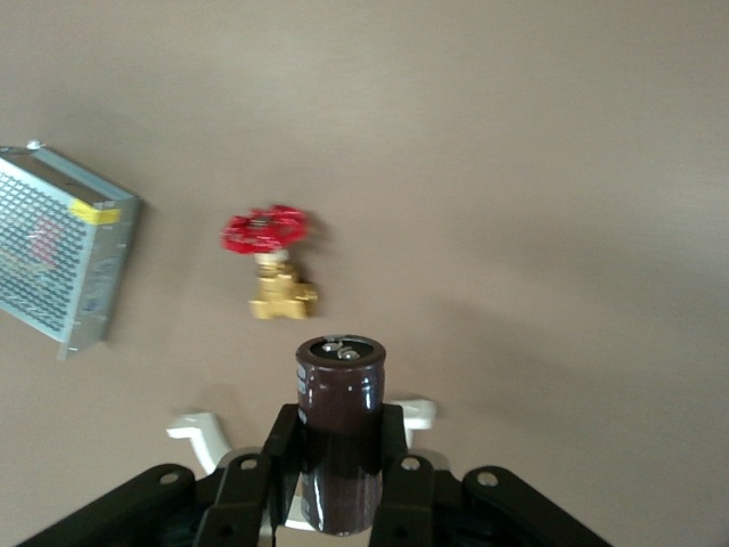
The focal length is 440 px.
From where the picture was taken, pixel (x=284, y=144) is about 28 centimetres away.
The real-world distance between pixel (x=286, y=318) and pixel (x=425, y=333) is approximately 10 centimetres.
distance from pixel (x=113, y=497) to pixel (x=284, y=144) is roughly 23 centimetres
A straight line from pixel (x=472, y=497) to pixel (x=355, y=511) would be 6 centimetres long.
Of pixel (x=472, y=497) and pixel (x=145, y=427), nearest the camera position is pixel (x=472, y=497).
